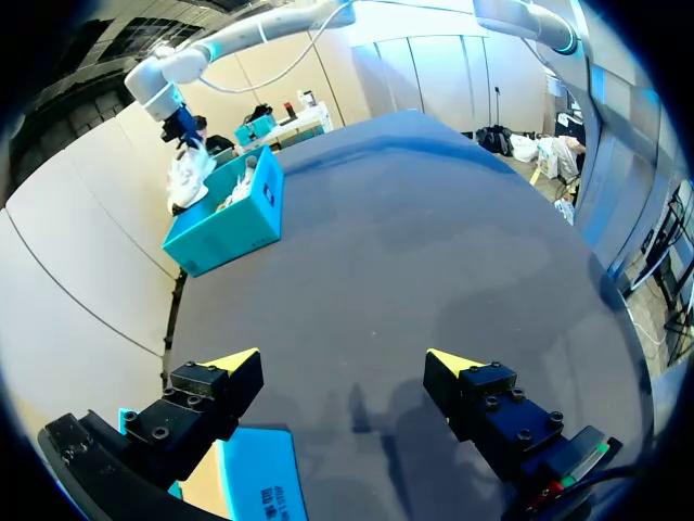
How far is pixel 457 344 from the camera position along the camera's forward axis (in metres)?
0.280

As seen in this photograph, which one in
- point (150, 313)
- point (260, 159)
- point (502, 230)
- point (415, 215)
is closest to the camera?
point (502, 230)

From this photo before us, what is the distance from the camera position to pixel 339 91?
5.616ft

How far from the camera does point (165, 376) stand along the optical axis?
1.213 m

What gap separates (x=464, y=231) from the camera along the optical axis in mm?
388

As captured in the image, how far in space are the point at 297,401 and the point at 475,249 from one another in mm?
385

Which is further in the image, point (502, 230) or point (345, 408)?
point (502, 230)

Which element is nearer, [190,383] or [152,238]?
[190,383]

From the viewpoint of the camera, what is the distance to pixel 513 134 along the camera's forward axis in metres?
1.584

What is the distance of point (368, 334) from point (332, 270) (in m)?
0.145

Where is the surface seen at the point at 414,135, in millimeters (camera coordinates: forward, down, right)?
(689, -463, 248)

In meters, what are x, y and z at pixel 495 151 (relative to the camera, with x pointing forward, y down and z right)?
(1.766, -1.180, 1.546)

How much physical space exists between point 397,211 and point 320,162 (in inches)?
15.94

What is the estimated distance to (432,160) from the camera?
0.562 meters

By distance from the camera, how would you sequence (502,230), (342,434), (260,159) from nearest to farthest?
(342,434) → (502,230) → (260,159)

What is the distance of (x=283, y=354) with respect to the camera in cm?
34.8

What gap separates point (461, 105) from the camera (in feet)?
5.474

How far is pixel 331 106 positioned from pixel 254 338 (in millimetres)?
2226

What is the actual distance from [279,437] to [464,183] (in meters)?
0.622

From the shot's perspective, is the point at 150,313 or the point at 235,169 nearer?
the point at 235,169

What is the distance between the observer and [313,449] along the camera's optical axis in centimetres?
24.1

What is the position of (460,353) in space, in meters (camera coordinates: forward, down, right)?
(0.271, 0.119, 0.159)

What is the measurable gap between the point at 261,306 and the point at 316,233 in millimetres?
197
